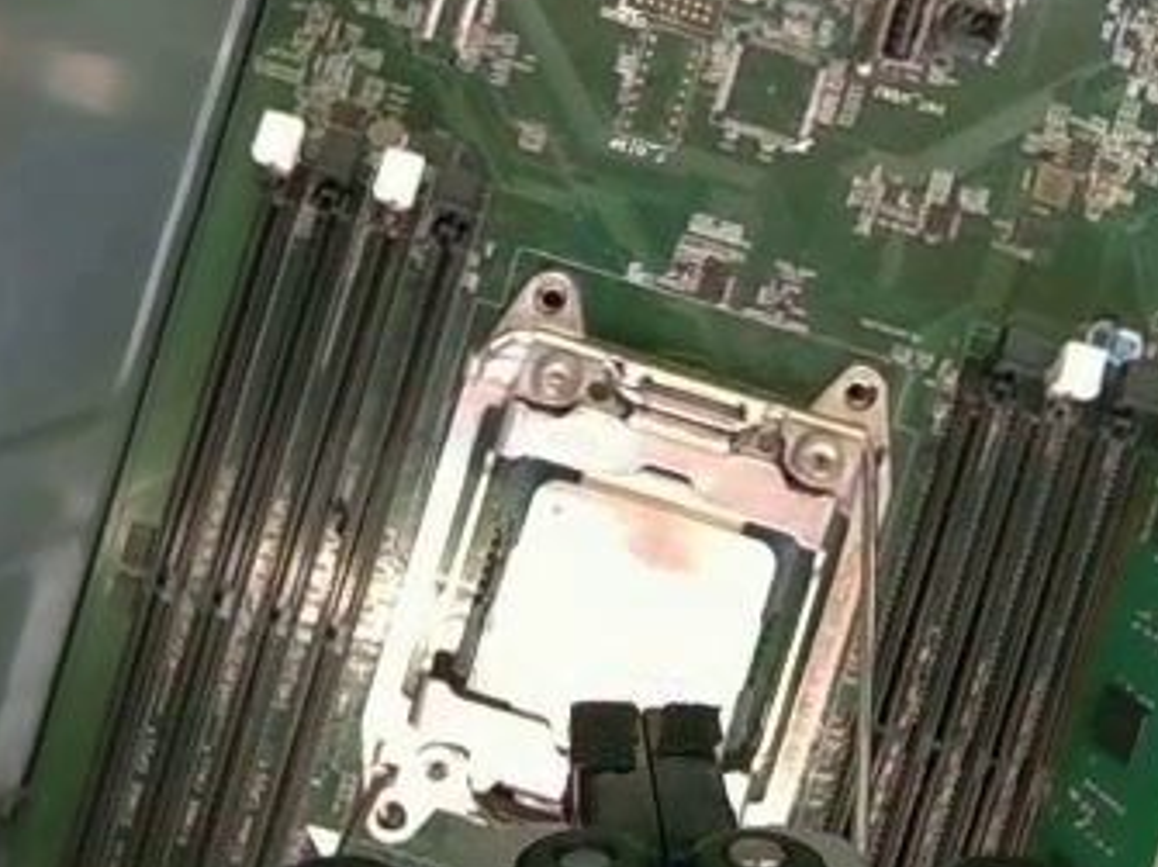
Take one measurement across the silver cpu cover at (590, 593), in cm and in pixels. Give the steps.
Actual span ≈ 7.6 cm
Edge pixels: (416, 541), (840, 668)
Span in pixels = √((840 - 416)² + (668 - 541)²) = 443 px
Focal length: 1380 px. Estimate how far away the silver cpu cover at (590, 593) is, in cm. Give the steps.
Depth = focal length × actual span / span in pixels = 1380 × 7.6 / 443 = 23.7 cm
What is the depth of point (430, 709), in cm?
23.0
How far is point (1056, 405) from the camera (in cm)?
22.3
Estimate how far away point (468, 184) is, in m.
0.22
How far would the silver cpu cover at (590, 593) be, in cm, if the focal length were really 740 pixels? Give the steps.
Depth = focal length × actual span / span in pixels = 740 × 7.6 / 443 = 12.7 cm
